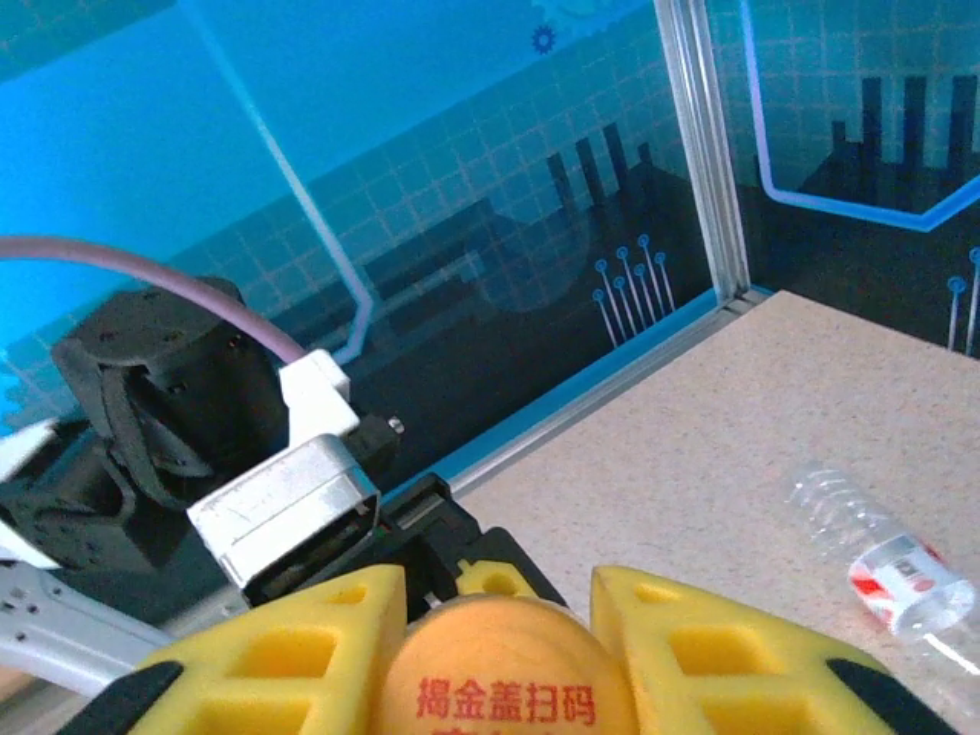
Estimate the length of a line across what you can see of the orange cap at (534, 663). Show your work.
Real size ≈ 2.4 cm
Opposite edges: (392, 663), (613, 663)
Apparent size = 613 − 392 = 221 px
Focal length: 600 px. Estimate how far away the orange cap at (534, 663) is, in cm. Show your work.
Depth = focal length × real size ÷ apparent size = 600 × 2.4 ÷ 221 = 6.5 cm
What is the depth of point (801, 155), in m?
0.702
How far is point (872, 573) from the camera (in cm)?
45.2
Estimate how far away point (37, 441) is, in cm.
30.3
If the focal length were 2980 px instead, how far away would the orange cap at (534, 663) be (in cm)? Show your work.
Depth = focal length × real size ÷ apparent size = 2980 × 2.4 ÷ 221 = 32.4 cm
